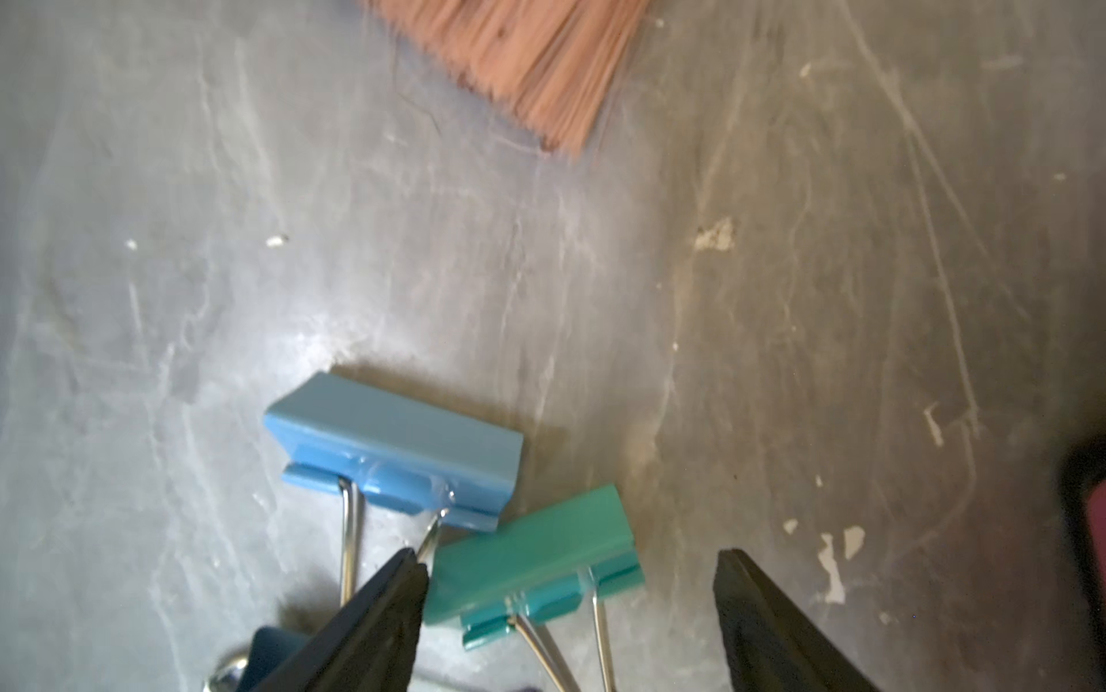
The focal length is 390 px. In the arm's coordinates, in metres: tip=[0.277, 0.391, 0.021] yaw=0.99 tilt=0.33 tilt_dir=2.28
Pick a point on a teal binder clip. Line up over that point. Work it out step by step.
Teal binder clip: at (533, 556)
Spot straight below the gripper: (566, 569)
Error right in the picture: about -0.008 m
Error up in the picture: about 0.002 m
Picture right, in the arm's axes = (cos(yaw), sin(yaw)) = (cos(0.99), sin(0.99)) = (0.549, 0.836)
Picture up, in the arm's axes = (-sin(yaw), cos(yaw)) = (-0.836, 0.549)
Move = error right * picture right + error up * picture up = -0.008 * (0.549, 0.836) + 0.002 * (-0.836, 0.549) = (-0.006, -0.006) m
Target = tip + move = (0.277, 0.391) + (-0.006, -0.006) = (0.271, 0.385) m
Distance to move = sqrt((-0.006)^2 + (-0.006)^2) = 0.008 m
Lined up before moving (within 0.02 m)? 0.008 < 0.02, so yes
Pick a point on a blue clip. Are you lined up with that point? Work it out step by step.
Blue clip: at (396, 444)
Spot straight below the gripper: (566, 569)
Error right in the picture: about -0.037 m
Error up in the picture: about 0.032 m
Picture right, in the arm's axes = (cos(yaw), sin(yaw)) = (cos(0.99), sin(0.99)) = (0.549, 0.836)
Picture up, in the arm's axes = (-sin(yaw), cos(yaw)) = (-0.836, 0.549)
Move = error right * picture right + error up * picture up = -0.037 * (0.549, 0.836) + 0.032 * (-0.836, 0.549) = (-0.047, -0.013) m
Target = tip + move = (0.277, 0.391) + (-0.047, -0.013) = (0.230, 0.378) m
Distance to move = sqrt((-0.047)^2 + (-0.013)^2) = 0.049 m
Lined up (within 0.02 m)? 0.049 >= 0.02, so no
